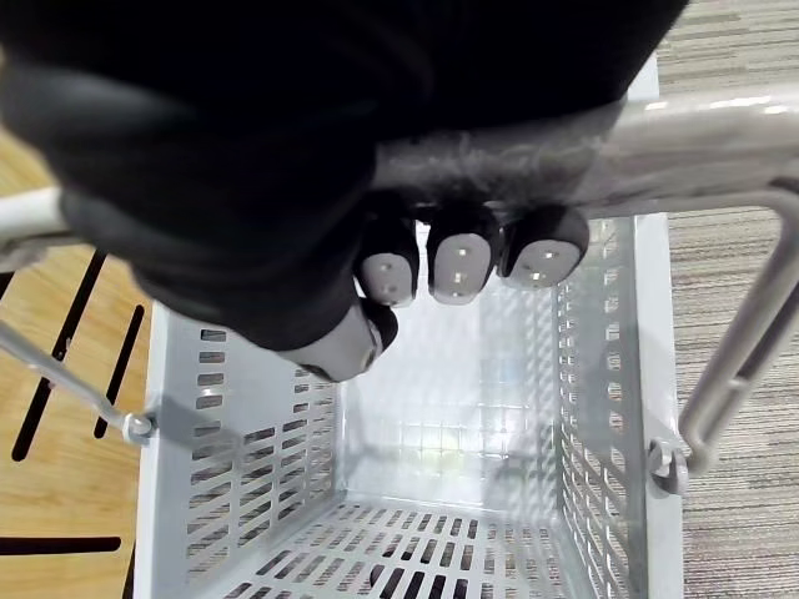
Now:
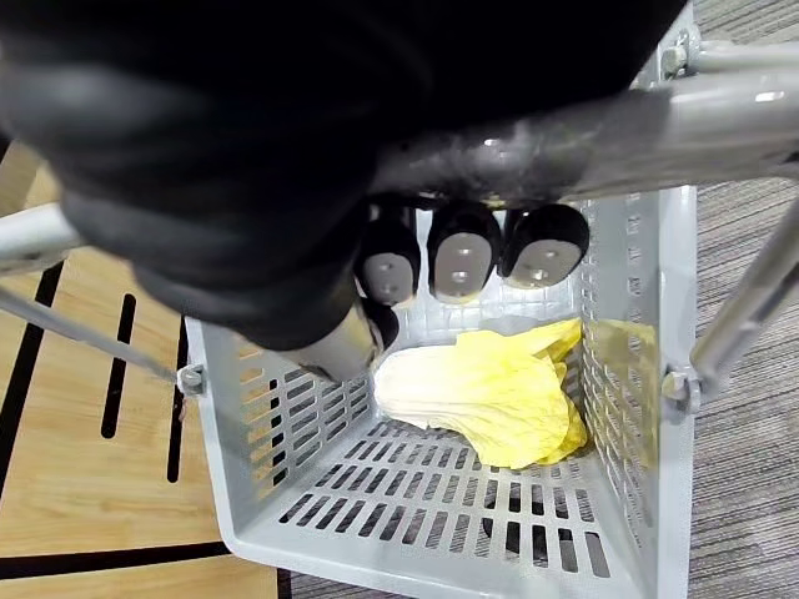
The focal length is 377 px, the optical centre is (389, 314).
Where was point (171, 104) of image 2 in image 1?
on the gripper
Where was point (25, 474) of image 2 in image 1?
out of view
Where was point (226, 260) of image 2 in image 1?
on the gripper
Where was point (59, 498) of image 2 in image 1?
out of view
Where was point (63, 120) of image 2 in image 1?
on the gripper
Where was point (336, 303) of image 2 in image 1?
on the gripper
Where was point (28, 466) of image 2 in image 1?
out of view
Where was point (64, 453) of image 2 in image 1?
out of view
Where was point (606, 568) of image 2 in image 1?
out of view
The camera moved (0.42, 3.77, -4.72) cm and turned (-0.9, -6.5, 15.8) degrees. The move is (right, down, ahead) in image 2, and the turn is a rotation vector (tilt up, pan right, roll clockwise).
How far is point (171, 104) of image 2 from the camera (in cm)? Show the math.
Match in image 1: it moves with the camera, so can't triangulate
Estimated depth ≈ 4.1 cm
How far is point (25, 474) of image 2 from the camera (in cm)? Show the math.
Match in image 1: out of view, so can't triangulate
Estimated depth ≈ 35.4 cm
